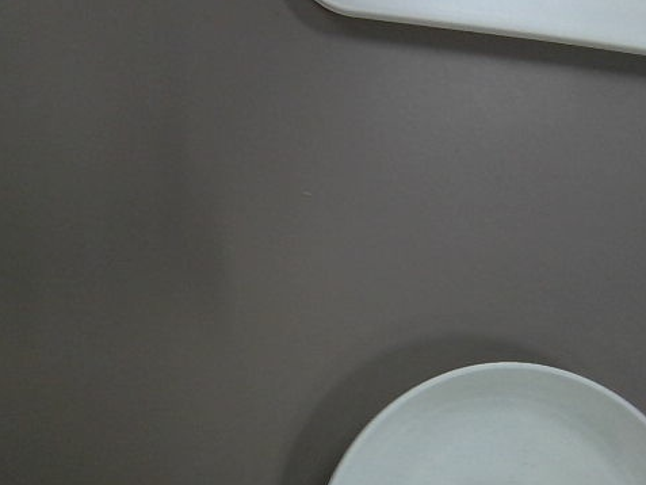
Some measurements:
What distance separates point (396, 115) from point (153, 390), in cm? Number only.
19.9
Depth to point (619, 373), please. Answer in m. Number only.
0.339
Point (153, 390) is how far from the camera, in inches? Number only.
12.7
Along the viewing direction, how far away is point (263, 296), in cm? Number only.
33.5
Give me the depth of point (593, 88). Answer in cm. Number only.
36.8
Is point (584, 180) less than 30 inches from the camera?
Yep.
